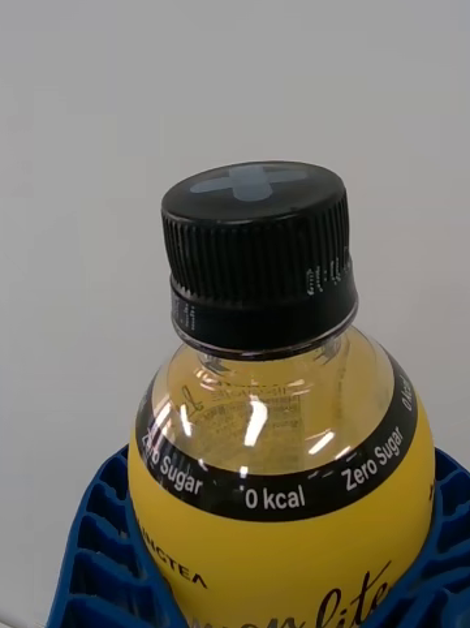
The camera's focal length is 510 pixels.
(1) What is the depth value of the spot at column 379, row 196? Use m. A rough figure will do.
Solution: It's 0.28 m away.
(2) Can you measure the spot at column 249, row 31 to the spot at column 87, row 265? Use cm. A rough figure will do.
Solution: About 22 cm apart.
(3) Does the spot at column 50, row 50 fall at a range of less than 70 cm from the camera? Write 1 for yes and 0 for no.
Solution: 1
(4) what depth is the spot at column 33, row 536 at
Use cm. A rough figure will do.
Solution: 59 cm, roughly.
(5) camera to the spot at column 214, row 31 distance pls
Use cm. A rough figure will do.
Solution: 29 cm.
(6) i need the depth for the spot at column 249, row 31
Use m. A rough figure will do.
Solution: Approximately 0.28 m.
